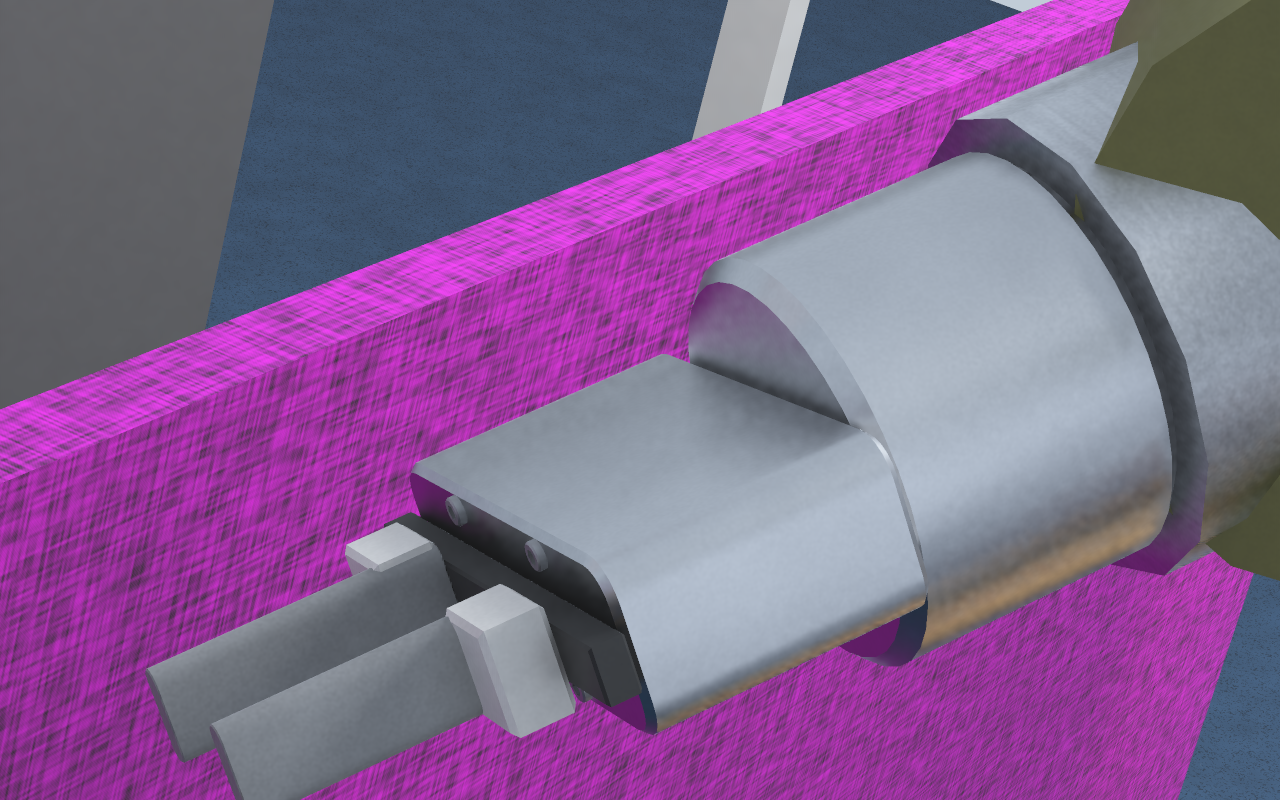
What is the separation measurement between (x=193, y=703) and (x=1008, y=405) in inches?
5.28

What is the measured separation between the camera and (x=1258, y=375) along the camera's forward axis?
0.56 m

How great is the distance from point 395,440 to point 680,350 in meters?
0.15

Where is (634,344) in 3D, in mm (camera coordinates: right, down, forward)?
(-1, -14, 911)

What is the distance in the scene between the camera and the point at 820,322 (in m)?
0.55

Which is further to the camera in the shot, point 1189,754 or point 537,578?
point 1189,754

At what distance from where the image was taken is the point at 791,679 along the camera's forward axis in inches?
44.84

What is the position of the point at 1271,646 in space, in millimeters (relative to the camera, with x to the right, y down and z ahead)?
(631, 246, 3606)

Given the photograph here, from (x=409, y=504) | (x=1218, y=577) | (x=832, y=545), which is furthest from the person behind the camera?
(x=1218, y=577)

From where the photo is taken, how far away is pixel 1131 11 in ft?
2.15

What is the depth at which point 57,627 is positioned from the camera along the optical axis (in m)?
0.70

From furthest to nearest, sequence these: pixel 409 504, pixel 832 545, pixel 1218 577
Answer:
pixel 1218 577, pixel 409 504, pixel 832 545

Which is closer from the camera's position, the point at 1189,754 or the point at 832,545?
the point at 832,545

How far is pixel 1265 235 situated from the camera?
0.56 m

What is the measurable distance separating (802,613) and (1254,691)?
302.4 centimetres

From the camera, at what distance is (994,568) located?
0.56 meters

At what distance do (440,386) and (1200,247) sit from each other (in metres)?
0.29

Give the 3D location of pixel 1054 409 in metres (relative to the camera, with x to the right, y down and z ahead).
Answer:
(0.064, 0.001, 0.556)

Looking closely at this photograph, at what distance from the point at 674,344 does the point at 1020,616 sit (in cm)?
46.5

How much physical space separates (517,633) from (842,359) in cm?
6.6

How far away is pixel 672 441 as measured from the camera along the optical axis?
56.3 cm

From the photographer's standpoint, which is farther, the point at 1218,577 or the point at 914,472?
the point at 1218,577

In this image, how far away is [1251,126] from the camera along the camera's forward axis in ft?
1.83
